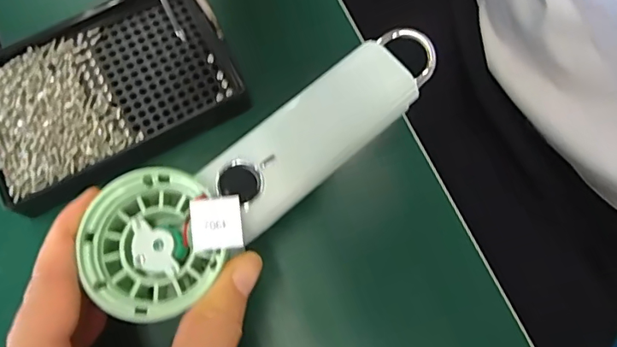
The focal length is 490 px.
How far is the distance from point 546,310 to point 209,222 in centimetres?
37.8

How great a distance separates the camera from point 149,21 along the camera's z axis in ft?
0.926

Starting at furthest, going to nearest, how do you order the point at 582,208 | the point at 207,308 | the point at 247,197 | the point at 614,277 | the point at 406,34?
the point at 582,208 → the point at 614,277 → the point at 406,34 → the point at 247,197 → the point at 207,308

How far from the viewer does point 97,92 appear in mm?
269

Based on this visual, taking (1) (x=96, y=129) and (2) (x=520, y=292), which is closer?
(1) (x=96, y=129)

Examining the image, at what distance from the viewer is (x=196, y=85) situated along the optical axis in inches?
10.72

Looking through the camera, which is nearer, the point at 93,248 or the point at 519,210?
the point at 93,248

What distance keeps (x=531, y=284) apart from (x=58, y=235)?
42.7cm

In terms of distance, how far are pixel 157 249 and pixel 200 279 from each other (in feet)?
0.078

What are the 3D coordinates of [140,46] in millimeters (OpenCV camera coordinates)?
(-96, -73, 279)

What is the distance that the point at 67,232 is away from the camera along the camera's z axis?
20.3 cm

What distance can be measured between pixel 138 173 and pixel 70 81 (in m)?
0.095

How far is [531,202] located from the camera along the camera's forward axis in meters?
0.518

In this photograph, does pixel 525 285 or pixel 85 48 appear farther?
pixel 525 285

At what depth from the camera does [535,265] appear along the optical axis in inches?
19.04

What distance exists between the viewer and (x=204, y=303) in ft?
0.621

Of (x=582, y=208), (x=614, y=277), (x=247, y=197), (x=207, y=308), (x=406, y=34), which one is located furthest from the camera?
(x=582, y=208)

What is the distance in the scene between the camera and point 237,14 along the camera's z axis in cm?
30.1

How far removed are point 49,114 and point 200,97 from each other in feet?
0.264

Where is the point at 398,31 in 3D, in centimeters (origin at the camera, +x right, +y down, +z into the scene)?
(4.7, -7.4, 25.5)

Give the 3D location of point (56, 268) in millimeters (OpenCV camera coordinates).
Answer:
(-99, 38, 192)

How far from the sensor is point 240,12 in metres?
0.301

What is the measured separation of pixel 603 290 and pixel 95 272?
1.433ft
